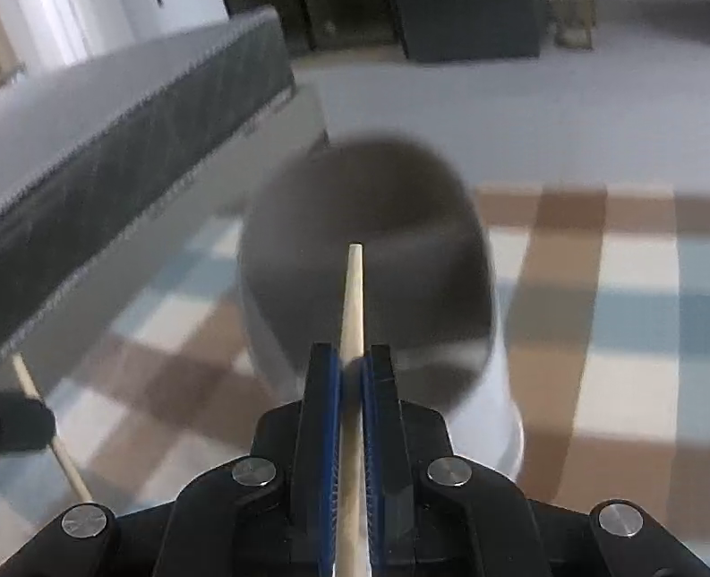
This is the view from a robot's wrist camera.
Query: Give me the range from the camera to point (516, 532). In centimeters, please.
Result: 6.9 centimeters
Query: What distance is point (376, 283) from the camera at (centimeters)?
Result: 24.5 centimeters
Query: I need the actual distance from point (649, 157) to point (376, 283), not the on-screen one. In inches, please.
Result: 44.4 inches
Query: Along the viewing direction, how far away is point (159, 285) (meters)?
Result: 0.532 meters
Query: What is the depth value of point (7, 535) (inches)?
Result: 12.7 inches
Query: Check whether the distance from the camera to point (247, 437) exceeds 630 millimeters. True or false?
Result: false
